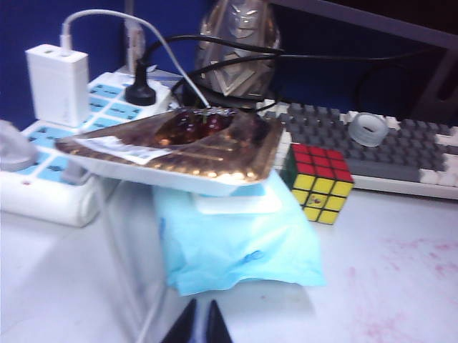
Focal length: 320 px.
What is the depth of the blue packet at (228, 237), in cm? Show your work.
Real span: about 11.8 cm
Endpoints: (162, 246), (312, 227)
Span in pixels = sqrt((312 - 162)^2 + (246 - 227)^2) = 151 px
Depth = focal length * real span / span in pixels = 320 * 11.8 / 151 = 25.0 cm
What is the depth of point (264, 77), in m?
0.476
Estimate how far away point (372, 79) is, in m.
0.552
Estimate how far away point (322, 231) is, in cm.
33.0
